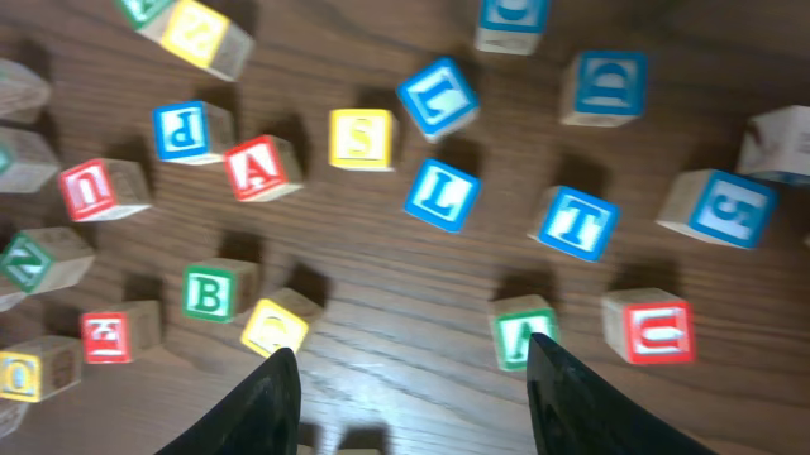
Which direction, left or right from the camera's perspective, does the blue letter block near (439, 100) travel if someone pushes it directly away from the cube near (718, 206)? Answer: Left
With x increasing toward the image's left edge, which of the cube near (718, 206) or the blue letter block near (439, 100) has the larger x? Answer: The blue letter block
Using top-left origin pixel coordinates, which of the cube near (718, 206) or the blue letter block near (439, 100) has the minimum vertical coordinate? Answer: The blue letter block
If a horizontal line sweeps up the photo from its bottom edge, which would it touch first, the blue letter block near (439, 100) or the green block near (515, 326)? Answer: The green block
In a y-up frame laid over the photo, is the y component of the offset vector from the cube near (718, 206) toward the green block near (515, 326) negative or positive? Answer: Negative
